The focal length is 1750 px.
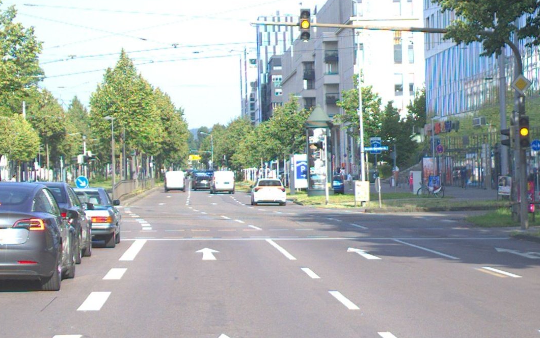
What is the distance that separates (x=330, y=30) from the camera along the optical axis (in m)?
45.6

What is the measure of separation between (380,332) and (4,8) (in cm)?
3256

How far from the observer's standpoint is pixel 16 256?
22.2 meters

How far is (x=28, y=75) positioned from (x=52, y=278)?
26.6m

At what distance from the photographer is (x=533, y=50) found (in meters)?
38.8

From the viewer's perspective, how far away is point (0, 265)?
22066mm

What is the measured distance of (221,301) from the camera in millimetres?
22862

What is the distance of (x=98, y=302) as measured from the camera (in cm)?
2284

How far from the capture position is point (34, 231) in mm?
22263

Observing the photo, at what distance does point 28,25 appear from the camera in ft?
161

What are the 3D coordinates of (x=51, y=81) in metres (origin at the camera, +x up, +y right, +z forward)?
(2.43, -6.10, 49.02)

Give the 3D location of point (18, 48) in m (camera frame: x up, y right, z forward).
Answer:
(3.31, -6.94, 48.39)

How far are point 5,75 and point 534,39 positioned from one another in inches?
657

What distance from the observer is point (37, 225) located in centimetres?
2223

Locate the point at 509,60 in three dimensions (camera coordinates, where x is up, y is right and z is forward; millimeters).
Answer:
(2391, 5296, 38601)
